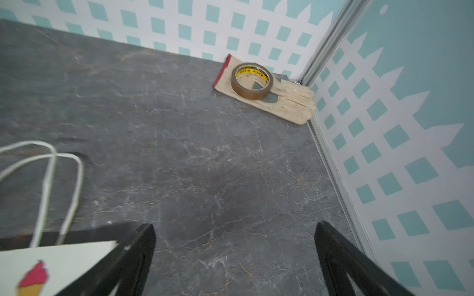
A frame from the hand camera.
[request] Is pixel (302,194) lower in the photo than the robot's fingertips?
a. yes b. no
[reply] b
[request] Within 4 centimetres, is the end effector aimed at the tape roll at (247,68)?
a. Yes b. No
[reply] b
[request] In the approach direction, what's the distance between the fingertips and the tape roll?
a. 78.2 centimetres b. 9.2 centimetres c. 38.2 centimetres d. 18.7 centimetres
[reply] c
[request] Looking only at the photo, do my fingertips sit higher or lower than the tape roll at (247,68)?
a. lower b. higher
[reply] a
